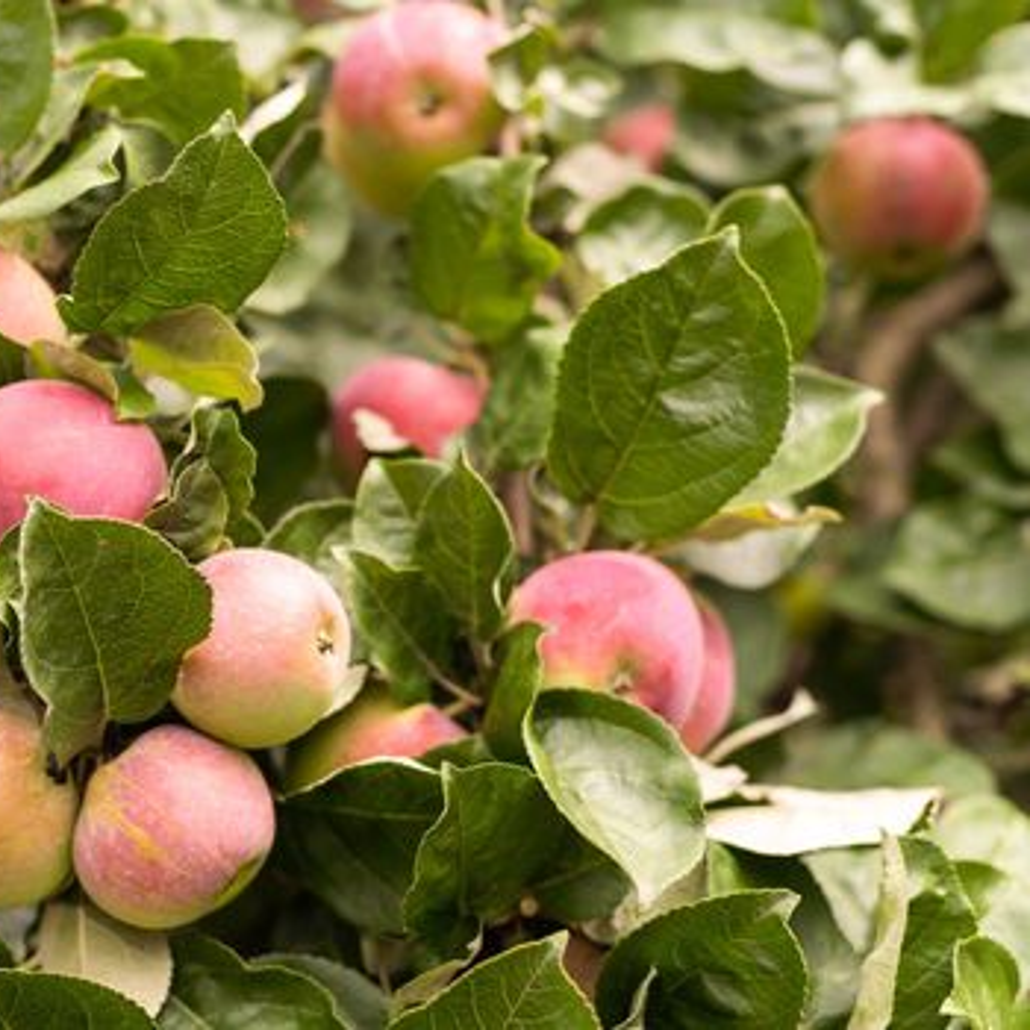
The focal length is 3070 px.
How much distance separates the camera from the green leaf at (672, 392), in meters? 0.815 m
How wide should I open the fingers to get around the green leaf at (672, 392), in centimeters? 6.1 cm
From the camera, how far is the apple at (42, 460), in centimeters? 76.5 cm
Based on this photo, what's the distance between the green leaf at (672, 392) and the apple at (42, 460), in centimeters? 17.2 cm
